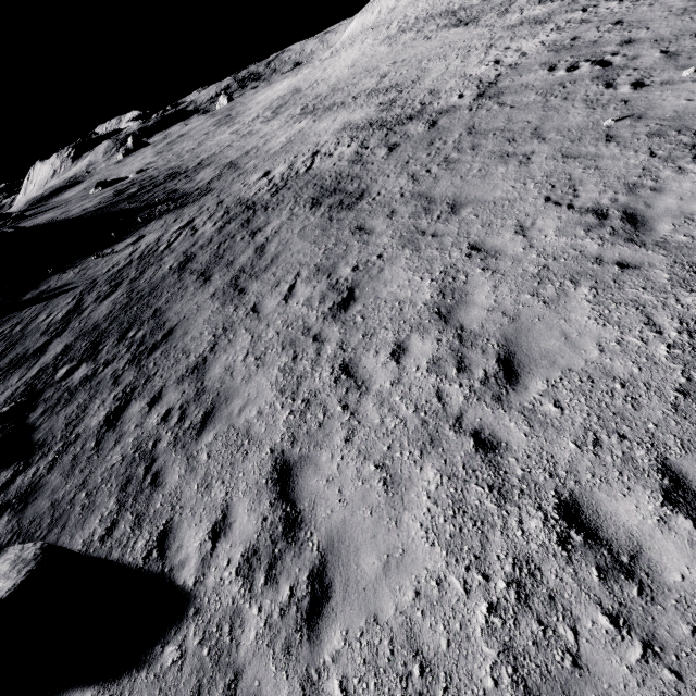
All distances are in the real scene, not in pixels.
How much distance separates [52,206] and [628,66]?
81.2m

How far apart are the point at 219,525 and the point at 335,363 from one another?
3.38 m

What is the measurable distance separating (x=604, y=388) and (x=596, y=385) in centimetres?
9

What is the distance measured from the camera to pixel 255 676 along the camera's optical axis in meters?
3.92

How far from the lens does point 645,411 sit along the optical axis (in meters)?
4.28

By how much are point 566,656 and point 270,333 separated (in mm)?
7310

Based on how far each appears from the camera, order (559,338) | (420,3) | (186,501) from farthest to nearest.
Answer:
(420,3) > (186,501) > (559,338)

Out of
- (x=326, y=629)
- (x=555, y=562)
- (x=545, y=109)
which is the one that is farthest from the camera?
(x=545, y=109)

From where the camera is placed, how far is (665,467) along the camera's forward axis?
12.6ft

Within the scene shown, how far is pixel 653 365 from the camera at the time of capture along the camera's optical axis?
4629 millimetres

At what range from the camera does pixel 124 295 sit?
43.9 ft

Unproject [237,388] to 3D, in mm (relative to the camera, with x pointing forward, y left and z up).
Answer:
(7480, 2373, -877)

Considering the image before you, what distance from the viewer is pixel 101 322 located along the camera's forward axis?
12.2 metres

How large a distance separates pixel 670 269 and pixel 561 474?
406 cm

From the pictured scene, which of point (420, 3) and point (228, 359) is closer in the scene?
point (228, 359)

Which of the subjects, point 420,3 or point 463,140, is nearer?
point 463,140

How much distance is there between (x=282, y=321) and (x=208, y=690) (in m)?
6.55

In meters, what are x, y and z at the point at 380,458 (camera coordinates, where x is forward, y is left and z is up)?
(5.18, -0.48, -1.64)

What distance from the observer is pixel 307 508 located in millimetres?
5070

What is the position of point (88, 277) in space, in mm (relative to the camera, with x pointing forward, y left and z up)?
(16094, 11995, 3244)

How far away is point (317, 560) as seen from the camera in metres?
4.52

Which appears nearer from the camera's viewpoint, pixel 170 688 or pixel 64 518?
pixel 170 688

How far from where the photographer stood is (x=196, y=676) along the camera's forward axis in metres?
4.11
